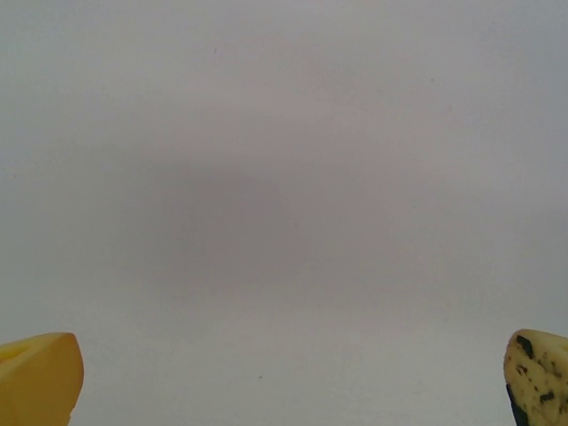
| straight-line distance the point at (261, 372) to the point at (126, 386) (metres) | 0.060 |
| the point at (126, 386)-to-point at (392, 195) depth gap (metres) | 0.056 |
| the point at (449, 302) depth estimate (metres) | 0.227 |
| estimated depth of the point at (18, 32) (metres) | 0.241 |
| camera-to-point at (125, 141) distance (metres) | 0.228 |
